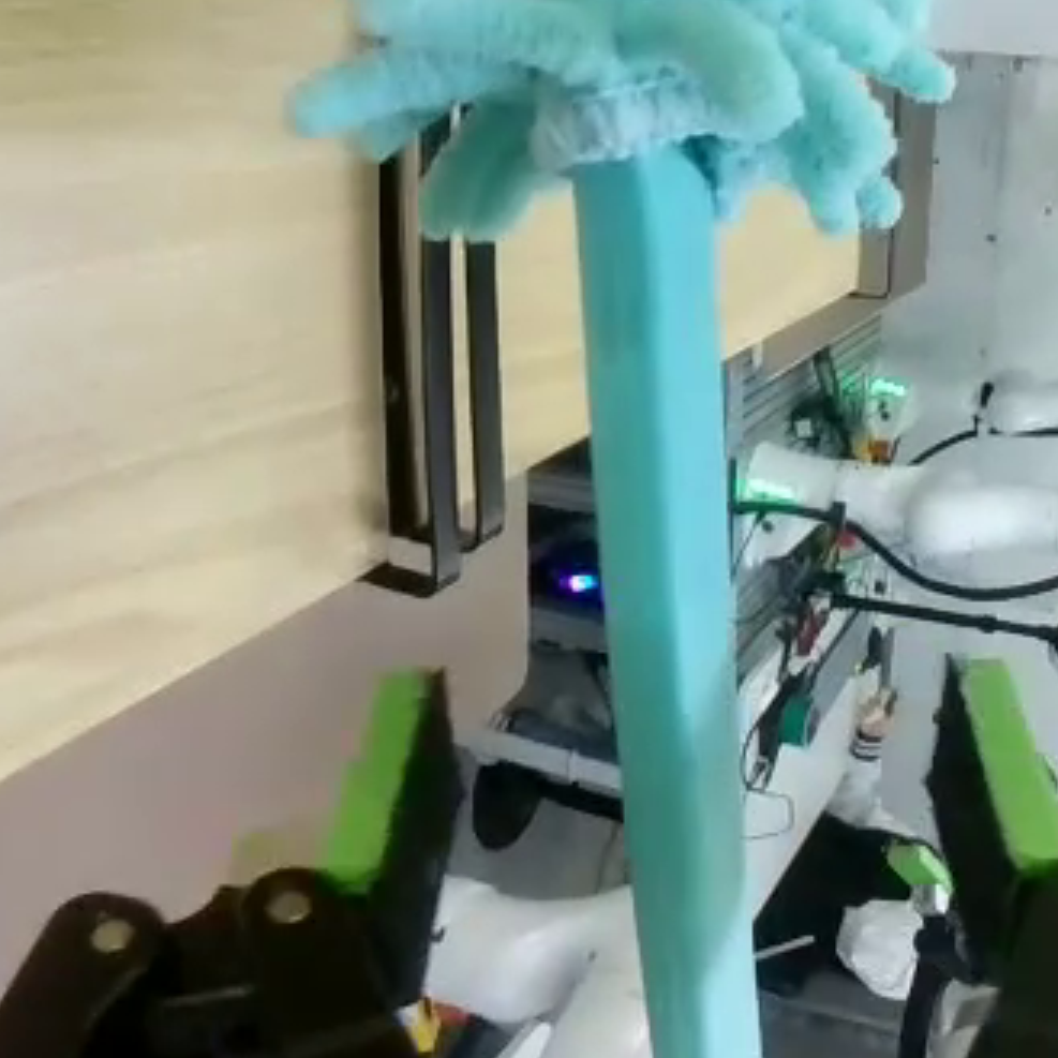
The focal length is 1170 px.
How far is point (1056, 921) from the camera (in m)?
0.09
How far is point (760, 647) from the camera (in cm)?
215.6
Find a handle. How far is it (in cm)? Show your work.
Position in the image: (667, 686)
Edge pixels: (607, 649), (736, 642)
Size in pixels = sqrt((736 - 607)**2 + (649 - 642)**2) = 129 px
Real size ~ 1.4 cm
Distance from the camera = focal length * real size / size in pixels = 1170 * 1.4 / 129 = 12.7 cm
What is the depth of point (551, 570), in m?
2.43
